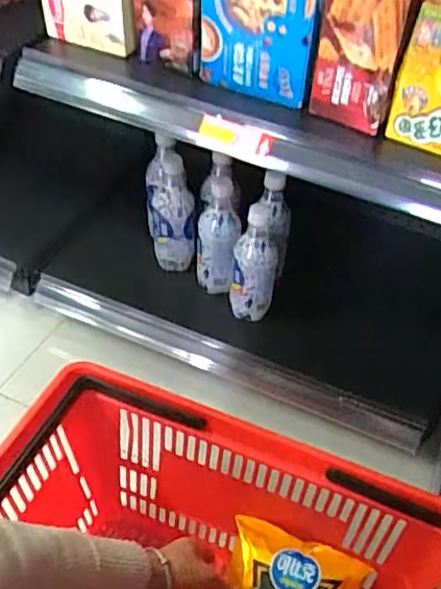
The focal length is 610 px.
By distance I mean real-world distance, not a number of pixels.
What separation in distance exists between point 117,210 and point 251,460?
28.36 inches

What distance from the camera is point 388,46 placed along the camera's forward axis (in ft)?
2.295

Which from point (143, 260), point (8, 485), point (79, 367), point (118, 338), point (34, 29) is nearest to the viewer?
point (8, 485)

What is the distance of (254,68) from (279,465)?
1.585 ft

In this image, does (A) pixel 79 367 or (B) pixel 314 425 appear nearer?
(A) pixel 79 367

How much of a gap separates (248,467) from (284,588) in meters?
0.143

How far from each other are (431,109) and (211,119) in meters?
0.265

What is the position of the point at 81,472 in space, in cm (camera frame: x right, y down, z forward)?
(-17.5, 22.5, 76.8)

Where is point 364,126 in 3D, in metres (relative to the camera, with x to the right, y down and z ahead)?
(0.176, -0.203, 0.764)

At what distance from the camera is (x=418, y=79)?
2.329ft

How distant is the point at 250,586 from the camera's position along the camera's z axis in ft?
2.165

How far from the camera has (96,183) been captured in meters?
1.224

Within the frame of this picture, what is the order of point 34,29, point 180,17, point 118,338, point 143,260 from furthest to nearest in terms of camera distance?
point 143,260 > point 118,338 > point 34,29 > point 180,17

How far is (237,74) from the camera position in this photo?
80.1cm

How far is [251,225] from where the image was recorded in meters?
0.858

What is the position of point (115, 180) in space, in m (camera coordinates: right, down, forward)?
(-0.200, -0.215, 1.219)

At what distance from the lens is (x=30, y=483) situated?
648 millimetres

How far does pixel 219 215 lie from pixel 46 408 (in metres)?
0.388

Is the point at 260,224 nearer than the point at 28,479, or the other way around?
the point at 28,479

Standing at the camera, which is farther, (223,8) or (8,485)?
(223,8)

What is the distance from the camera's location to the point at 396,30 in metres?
0.683

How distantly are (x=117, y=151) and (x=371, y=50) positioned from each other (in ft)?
1.959

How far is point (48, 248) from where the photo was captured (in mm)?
1261
